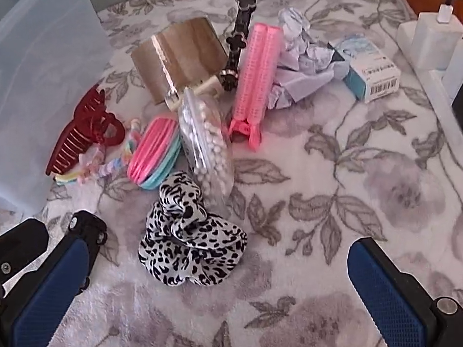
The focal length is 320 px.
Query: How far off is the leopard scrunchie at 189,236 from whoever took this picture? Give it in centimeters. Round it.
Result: Looking through the camera, the leopard scrunchie at 189,236 is about 20 centimeters away.
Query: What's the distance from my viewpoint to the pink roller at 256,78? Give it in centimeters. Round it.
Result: Along the camera's viewing axis, the pink roller at 256,78 is 24 centimeters out.
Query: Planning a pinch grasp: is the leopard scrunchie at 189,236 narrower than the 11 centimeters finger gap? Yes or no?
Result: yes
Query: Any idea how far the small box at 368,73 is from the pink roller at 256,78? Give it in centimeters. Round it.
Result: Taking depth into account, the small box at 368,73 and the pink roller at 256,78 are 11 centimeters apart.
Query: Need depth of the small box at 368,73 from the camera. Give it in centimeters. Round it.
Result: From the lens, the small box at 368,73 is about 26 centimeters away.
